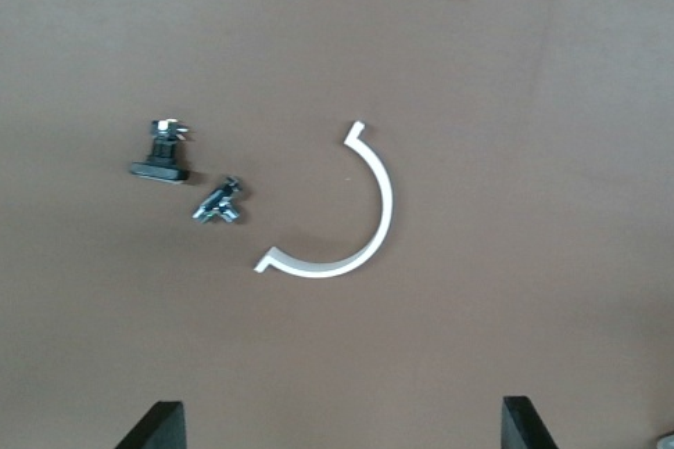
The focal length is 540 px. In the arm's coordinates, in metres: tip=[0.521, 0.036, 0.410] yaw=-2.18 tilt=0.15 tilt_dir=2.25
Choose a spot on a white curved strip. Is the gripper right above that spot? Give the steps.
White curved strip: pixel (275, 258)
Going straight down, the gripper lands at: (386, 176)
Error right in the picture ≈ -0.121 m
Error up in the picture ≈ -0.087 m
Picture right, in the arm's axes = (cos(yaw), sin(yaw)) = (cos(-2.18), sin(-2.18)) = (-0.572, -0.820)
Picture up, in the arm's axes = (-sin(yaw), cos(yaw)) = (0.820, -0.572)
Move = error right * picture right + error up * picture up = -0.121 * (-0.572, -0.820) + (-0.087) * (0.820, -0.572) = (-0.002, 0.149) m
New position = tip + move = (0.521, 0.036) + (-0.002, 0.149) = (0.519, 0.185) m
Distance to move = sqrt((-0.002)^2 + 0.149^2) = 0.149 m
Lined up (within 0.02 m)? 0.149 >= 0.02, so no
